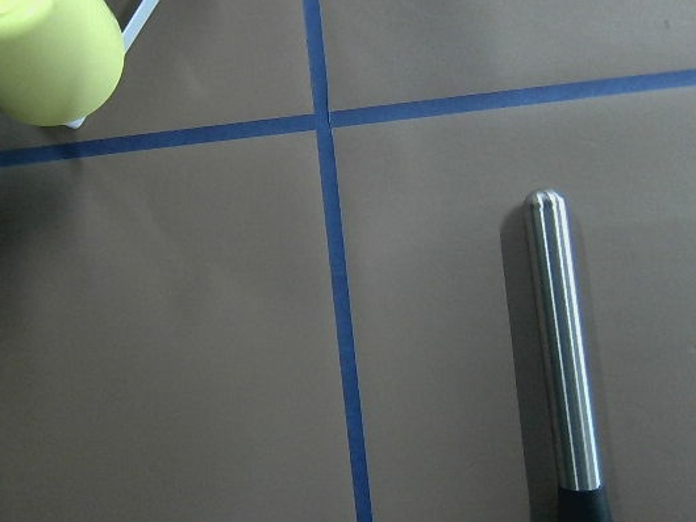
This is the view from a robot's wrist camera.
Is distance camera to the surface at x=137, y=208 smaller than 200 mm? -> nope
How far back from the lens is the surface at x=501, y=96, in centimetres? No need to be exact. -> 37 cm
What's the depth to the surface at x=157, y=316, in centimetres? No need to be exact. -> 37 cm
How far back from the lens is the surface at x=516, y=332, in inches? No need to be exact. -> 15 in
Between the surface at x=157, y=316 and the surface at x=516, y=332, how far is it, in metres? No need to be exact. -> 0.22 m
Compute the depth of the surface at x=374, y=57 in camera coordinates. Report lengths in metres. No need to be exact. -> 0.37 m
